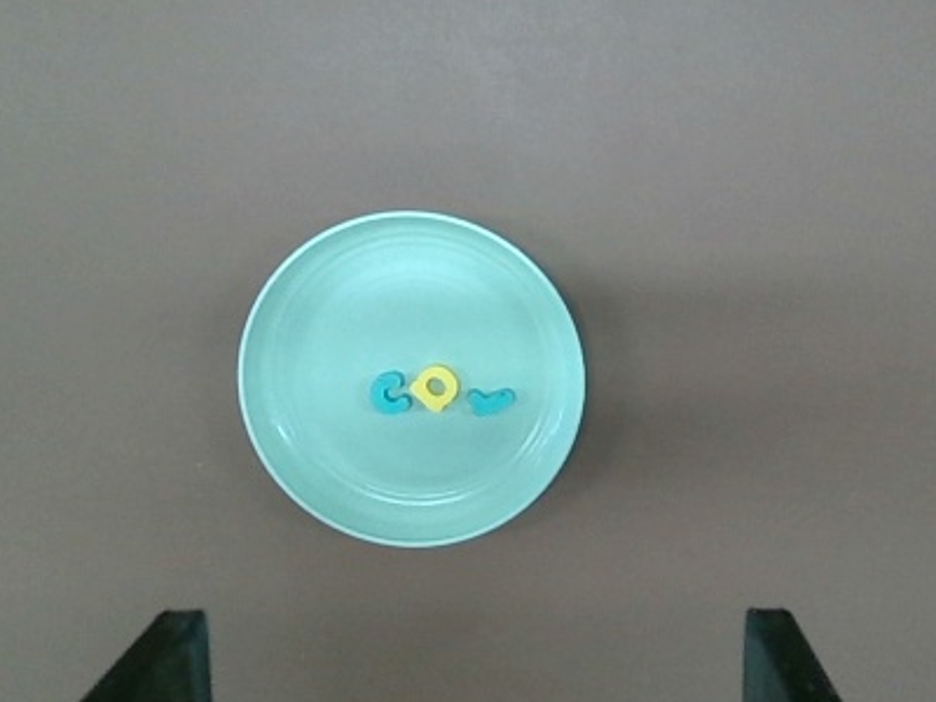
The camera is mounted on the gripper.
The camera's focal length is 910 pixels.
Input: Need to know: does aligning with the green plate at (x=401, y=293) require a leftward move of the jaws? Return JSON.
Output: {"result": true}
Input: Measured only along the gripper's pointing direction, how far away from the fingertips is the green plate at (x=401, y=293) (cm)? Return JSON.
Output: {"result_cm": 36.9}
